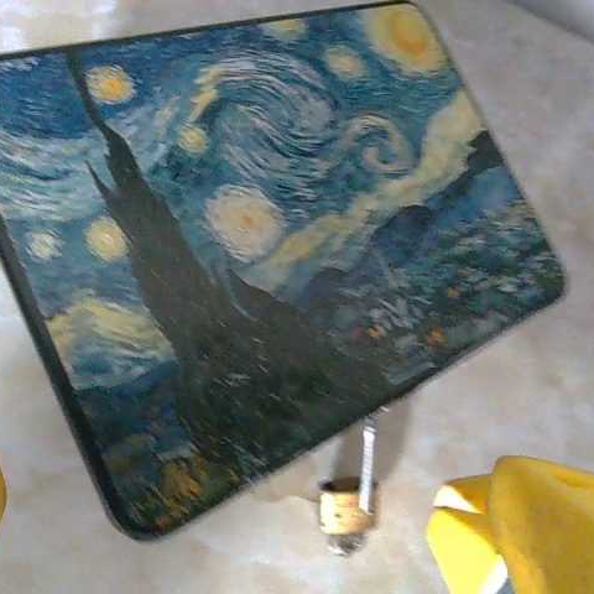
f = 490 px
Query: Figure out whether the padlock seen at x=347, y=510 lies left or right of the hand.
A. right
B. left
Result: A. right
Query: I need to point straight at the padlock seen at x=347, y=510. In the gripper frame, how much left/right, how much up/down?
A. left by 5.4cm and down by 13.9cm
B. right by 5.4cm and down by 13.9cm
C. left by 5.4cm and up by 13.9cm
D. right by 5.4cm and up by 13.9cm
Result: B. right by 5.4cm and down by 13.9cm
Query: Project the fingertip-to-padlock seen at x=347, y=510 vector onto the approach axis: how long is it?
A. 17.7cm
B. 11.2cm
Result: B. 11.2cm
